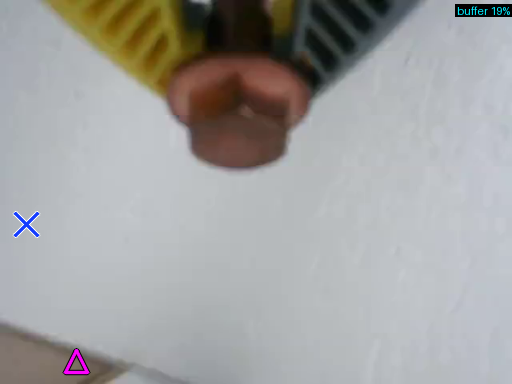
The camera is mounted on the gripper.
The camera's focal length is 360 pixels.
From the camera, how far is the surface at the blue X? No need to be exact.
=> 306 mm
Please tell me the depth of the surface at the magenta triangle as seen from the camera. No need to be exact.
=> 289 mm
